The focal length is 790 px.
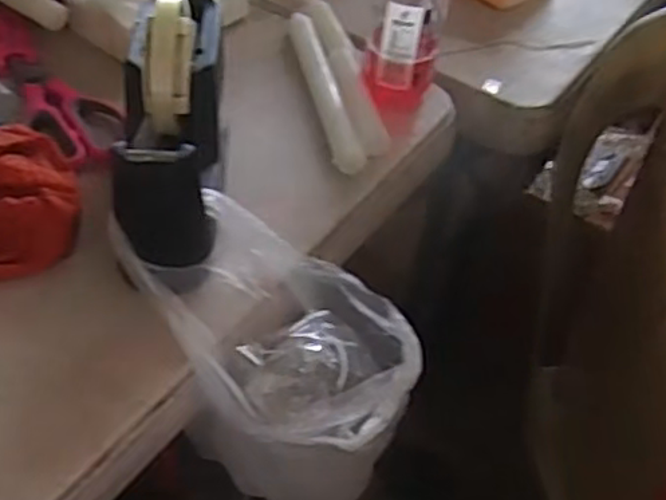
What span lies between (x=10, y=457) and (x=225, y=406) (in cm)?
11.7

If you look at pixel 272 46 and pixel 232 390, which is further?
pixel 272 46

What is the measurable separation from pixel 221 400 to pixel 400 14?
306 mm

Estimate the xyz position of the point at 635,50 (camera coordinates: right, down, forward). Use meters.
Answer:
(0.270, -0.179, 0.705)

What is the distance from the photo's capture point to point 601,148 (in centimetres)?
118.7

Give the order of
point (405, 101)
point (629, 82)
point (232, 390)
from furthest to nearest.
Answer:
point (629, 82)
point (405, 101)
point (232, 390)

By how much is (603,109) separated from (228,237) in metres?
0.408

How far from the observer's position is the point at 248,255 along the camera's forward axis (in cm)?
50.0

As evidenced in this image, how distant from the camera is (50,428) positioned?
422 millimetres

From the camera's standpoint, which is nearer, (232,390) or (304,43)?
(232,390)

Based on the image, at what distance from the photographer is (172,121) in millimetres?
467

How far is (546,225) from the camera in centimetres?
75.2

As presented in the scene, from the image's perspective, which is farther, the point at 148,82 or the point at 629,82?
the point at 629,82

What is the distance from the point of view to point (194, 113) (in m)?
0.490

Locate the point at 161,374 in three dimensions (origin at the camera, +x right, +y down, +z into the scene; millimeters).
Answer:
(-99, 71, 452)

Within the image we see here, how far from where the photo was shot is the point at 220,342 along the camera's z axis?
1.540 feet

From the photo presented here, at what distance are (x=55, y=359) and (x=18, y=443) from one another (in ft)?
0.171

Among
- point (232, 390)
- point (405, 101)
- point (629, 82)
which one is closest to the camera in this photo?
point (232, 390)

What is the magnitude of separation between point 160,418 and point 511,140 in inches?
15.36

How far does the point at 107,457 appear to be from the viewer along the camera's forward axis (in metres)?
0.420

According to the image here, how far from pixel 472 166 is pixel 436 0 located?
0.351 meters

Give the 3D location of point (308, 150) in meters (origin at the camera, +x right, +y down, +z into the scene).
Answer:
(-0.019, -0.075, 0.590)

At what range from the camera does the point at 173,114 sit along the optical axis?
46.7 centimetres
